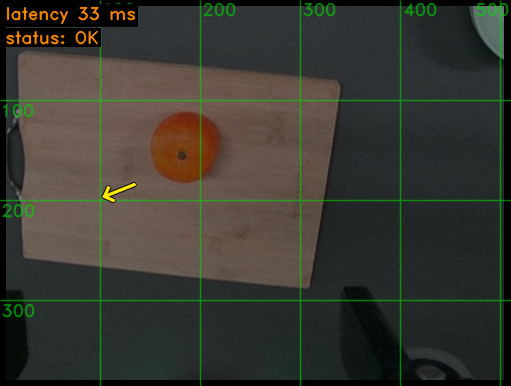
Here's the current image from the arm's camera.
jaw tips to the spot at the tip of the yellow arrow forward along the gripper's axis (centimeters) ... 42.8
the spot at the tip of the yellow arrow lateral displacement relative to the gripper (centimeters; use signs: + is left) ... +11.7
